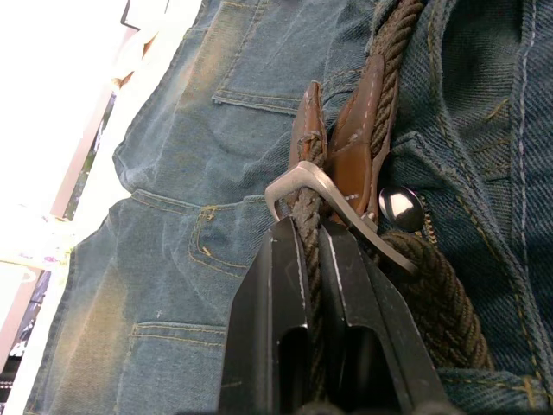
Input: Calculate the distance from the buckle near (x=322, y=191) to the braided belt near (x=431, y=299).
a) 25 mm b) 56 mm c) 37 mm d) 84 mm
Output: c
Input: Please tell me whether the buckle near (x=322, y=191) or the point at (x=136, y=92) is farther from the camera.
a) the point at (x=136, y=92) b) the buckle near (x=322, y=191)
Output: a
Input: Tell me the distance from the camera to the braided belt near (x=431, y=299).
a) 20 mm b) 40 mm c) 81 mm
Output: c
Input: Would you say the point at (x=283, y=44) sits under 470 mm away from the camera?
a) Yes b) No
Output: a
